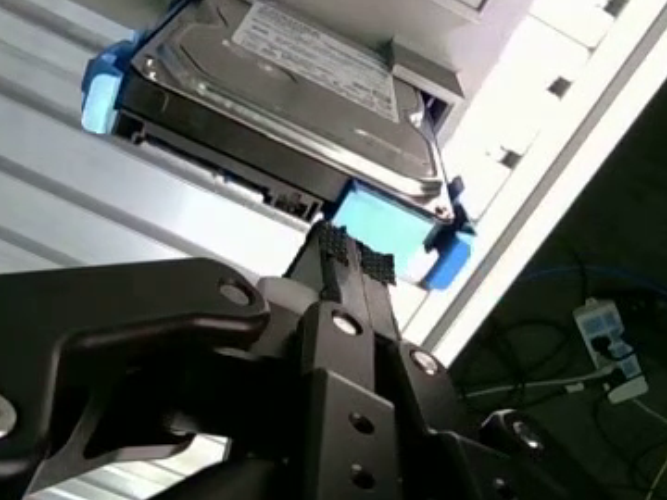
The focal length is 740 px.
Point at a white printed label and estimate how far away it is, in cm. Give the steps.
Location: (273, 34)
Edge pixels: (243, 19), (394, 94)
Span in the image = √((394 − 243)² + (94 − 19)²) = 169 px
Real span ≈ 6.0 cm
Depth = focal length × real span / span in the image = 740 × 6.0 / 169 = 26.3 cm
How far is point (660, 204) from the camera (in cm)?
120.1
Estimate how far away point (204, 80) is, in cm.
20.0
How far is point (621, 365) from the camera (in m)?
1.346
